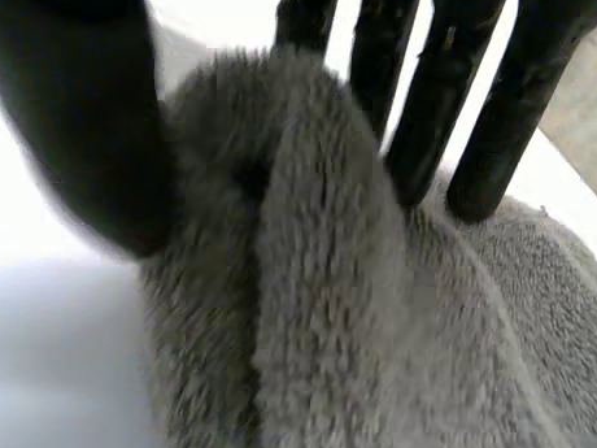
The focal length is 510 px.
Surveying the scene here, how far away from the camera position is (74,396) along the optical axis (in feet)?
0.54

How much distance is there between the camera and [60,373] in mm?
169

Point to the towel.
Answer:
(414,388)

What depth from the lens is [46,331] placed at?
17.6cm

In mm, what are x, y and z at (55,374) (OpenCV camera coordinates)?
(-80, 50, 168)

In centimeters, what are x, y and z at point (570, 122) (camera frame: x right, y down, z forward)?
(41.2, -15.3, 77.1)

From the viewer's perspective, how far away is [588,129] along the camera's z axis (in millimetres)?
744

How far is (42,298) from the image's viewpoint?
183mm

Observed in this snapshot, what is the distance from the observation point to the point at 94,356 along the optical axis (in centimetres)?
17.7

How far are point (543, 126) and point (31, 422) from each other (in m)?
0.84

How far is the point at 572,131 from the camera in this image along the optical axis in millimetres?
765

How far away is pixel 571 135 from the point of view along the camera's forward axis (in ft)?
2.51
